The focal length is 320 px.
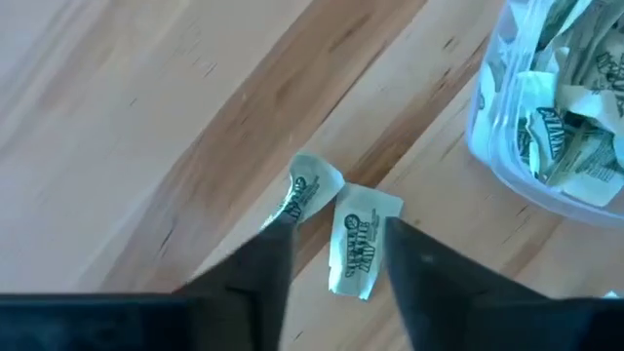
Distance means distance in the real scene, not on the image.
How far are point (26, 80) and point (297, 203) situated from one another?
14.5 centimetres

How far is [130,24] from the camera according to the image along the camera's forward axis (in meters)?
0.153

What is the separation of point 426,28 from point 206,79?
4.61 inches

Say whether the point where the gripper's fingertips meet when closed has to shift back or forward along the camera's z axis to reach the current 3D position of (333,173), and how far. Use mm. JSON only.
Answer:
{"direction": "forward", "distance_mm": 45}

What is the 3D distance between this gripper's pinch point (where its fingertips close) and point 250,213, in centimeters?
7.3

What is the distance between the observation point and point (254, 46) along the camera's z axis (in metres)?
0.159

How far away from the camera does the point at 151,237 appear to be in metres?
0.164

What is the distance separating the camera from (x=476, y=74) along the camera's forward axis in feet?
0.554

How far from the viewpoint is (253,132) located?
163 mm

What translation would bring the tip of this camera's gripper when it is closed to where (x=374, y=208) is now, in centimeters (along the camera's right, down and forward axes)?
(2.1, -0.4, 5.4)

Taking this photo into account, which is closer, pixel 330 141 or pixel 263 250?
pixel 263 250

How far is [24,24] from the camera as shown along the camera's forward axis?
0.149m

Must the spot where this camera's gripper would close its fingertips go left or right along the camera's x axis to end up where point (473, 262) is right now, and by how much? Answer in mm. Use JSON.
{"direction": "right", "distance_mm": 27}

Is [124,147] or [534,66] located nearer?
[534,66]

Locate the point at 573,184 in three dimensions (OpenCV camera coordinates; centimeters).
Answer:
(11.1, 0.3, 13.4)

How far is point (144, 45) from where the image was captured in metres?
0.155

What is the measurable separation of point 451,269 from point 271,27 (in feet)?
0.462

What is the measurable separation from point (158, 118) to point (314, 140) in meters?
0.080

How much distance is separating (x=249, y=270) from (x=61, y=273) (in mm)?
154

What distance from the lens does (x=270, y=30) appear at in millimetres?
159

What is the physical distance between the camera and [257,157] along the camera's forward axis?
165mm

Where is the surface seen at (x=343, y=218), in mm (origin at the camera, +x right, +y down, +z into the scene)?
(14, 20, 157)

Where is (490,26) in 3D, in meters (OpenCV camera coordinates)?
(0.094, -0.081, 0.167)

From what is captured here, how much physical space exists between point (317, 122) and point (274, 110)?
0.023m

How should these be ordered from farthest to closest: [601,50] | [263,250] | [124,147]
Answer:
[124,147] > [601,50] > [263,250]

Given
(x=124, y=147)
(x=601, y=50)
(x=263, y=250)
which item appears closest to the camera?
(x=263, y=250)

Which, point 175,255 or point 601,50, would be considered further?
point 175,255
